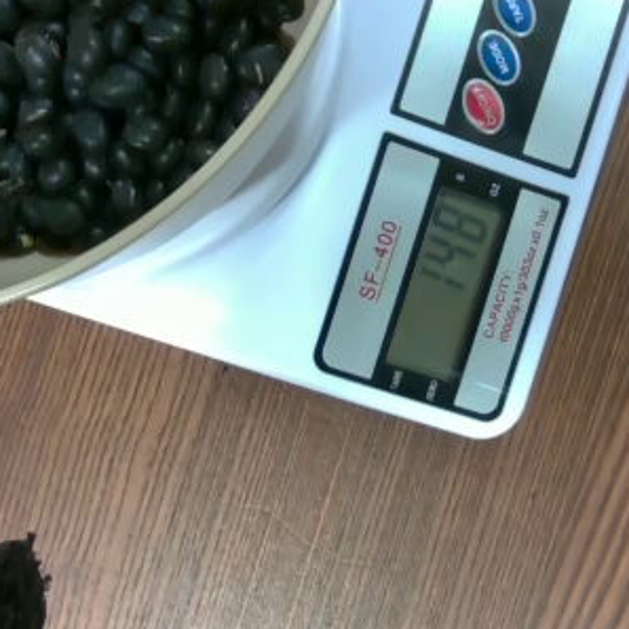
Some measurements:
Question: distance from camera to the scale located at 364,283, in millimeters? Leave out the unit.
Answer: 188

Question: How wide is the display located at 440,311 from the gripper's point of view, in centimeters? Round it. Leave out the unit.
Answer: 2

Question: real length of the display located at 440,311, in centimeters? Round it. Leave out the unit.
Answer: 5

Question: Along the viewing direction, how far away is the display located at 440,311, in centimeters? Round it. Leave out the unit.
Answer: 19

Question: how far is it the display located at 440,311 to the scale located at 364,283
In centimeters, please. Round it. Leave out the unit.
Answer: 2

